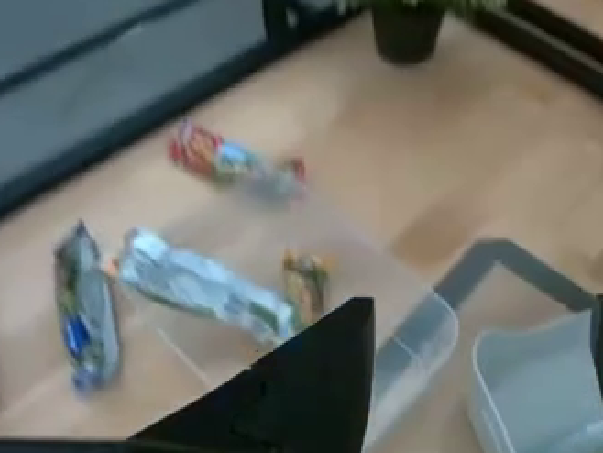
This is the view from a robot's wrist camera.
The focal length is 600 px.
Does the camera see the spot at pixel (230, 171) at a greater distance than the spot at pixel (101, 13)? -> no
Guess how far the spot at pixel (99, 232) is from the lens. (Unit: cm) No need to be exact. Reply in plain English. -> Seen from the camera, the spot at pixel (99, 232) lies at a depth of 53 centimetres.
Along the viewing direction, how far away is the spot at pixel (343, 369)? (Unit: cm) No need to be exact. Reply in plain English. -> The camera sees the spot at pixel (343, 369) at a depth of 8 centimetres.
